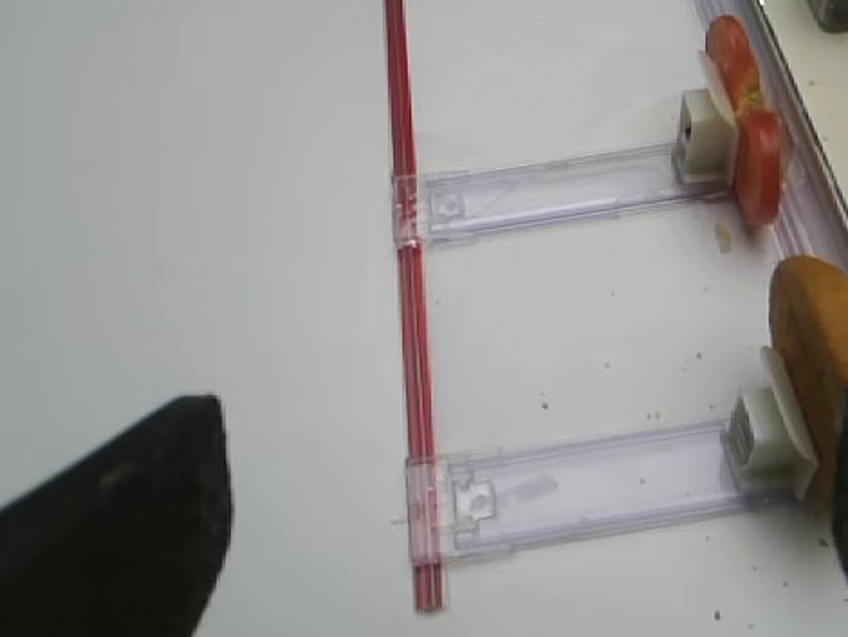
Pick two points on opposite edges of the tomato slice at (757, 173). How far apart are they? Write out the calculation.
Real span ≈ 4.8 cm
Edge pixels: (755, 228), (761, 109)
Span in pixels = √((761 - 755)² + (228 - 109)²) = 119 px
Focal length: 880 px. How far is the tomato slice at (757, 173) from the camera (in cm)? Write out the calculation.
Depth = focal length · real span / span in pixels = 880 · 4.8 / 119 = 35.5 cm
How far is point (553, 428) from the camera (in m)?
0.346
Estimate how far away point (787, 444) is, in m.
0.289
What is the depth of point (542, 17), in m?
0.475
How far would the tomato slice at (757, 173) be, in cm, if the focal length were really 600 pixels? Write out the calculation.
Depth = focal length · real span / span in pixels = 600 · 4.8 / 119 = 24.2 cm
